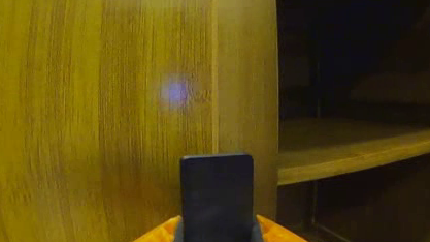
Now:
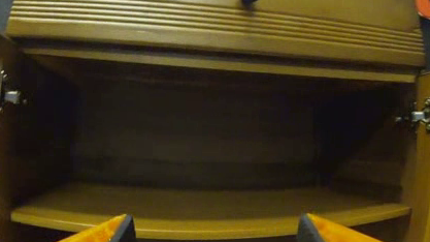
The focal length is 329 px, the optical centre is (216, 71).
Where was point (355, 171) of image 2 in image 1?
[377, 93]
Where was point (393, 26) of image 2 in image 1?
out of view
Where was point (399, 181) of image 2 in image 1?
out of view
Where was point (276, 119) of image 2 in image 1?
hidden
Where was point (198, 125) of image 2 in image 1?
hidden
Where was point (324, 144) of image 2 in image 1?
[328, 66]
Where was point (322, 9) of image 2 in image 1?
out of view
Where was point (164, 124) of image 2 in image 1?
hidden
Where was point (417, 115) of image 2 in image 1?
out of view
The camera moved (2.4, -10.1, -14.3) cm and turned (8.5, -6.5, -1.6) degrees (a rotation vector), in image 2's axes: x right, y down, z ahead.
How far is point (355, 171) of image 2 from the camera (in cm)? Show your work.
Same point in image 1: (377, 93)
Lens distortion: too large to triangulate
Depth ≈ 53.6 cm
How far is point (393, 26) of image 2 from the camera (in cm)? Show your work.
Same point in image 1: out of view, so can't triangulate
Depth ≈ 40.0 cm
